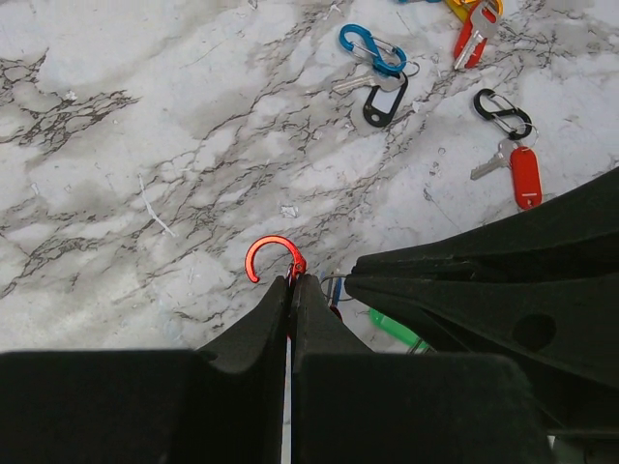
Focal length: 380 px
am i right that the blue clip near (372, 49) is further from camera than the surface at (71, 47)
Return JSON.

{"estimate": true}

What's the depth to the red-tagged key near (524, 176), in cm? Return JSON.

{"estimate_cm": 28.3}

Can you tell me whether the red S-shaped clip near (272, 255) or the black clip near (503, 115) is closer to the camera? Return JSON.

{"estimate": "red S-shaped clip"}

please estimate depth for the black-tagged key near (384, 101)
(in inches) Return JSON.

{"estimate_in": 10.5}

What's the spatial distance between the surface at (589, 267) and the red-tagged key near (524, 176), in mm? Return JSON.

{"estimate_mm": 231}

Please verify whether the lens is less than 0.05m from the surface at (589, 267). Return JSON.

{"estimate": false}

